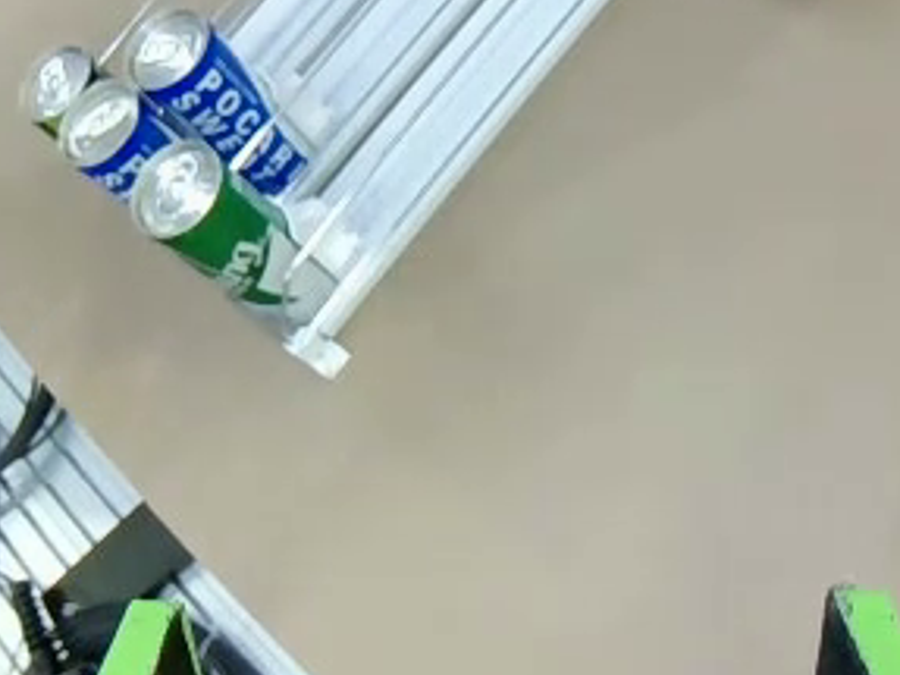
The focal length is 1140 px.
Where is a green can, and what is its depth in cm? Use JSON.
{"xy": [189, 199], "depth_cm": 52.7}
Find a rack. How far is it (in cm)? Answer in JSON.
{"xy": [402, 29], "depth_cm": 70.7}
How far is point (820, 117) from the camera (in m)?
0.604
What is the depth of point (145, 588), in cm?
76.9
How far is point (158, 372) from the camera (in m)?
0.669
